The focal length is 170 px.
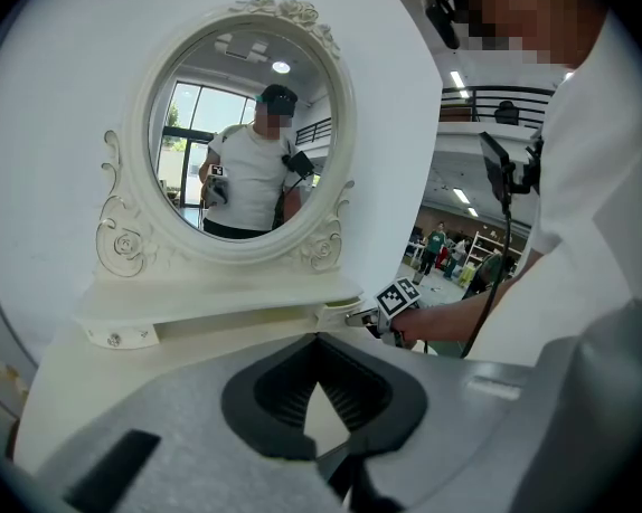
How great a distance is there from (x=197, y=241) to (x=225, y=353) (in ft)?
0.83

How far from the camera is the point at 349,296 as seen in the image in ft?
1.63

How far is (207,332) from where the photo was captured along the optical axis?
32.9cm

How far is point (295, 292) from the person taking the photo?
442 mm

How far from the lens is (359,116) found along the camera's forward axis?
1.400 ft

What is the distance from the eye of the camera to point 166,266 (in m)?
0.30

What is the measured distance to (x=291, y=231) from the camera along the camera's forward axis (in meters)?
0.44

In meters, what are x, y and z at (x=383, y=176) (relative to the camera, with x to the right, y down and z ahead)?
(0.240, -0.307, 0.596)

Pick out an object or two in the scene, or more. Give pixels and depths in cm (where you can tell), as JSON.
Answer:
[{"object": "drawer", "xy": [340, 307], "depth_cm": 48.5}, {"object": "oval mirror", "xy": [245, 138]}]

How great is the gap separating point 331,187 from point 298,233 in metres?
0.17

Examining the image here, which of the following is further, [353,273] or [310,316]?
[353,273]

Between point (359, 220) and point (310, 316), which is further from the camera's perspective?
point (359, 220)

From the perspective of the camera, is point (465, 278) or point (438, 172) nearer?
point (438, 172)

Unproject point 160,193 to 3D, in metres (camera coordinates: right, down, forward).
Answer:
(-0.325, -0.129, 0.248)

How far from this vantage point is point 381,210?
2.199 ft

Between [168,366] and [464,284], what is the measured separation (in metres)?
6.12

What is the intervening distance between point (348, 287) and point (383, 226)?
0.34m

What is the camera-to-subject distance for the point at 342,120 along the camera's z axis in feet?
1.31
